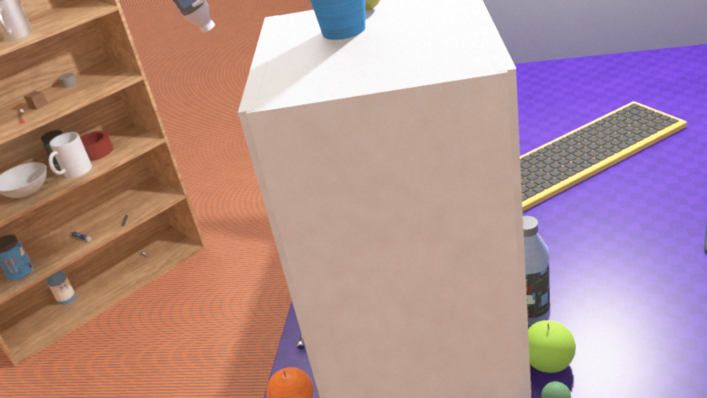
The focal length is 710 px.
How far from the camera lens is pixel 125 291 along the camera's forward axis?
2.260 m

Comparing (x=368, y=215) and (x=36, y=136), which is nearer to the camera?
(x=368, y=215)

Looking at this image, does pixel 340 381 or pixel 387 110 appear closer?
pixel 387 110

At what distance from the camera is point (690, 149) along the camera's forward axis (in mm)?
1319

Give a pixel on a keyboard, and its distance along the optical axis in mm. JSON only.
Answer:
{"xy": [592, 150], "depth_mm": 1345}

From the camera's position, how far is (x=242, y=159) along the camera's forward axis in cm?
288.4

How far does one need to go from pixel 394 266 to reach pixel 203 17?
872 mm

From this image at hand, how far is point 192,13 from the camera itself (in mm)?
1422

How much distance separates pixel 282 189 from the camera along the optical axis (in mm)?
713

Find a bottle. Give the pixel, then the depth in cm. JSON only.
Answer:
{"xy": [196, 13], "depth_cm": 142.3}

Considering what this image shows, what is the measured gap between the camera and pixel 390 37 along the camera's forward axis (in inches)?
30.08

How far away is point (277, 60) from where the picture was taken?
0.764 meters

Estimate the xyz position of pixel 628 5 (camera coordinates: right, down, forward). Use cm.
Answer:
(63.6, -44.8, 164.2)

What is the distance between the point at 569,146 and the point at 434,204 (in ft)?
2.402

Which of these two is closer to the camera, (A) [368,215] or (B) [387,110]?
(B) [387,110]

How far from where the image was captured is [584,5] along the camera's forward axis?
165.6 cm

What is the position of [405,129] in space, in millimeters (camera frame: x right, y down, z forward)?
(50, -66, 677)

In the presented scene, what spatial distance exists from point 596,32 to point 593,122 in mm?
361

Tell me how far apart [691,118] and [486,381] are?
0.834 meters
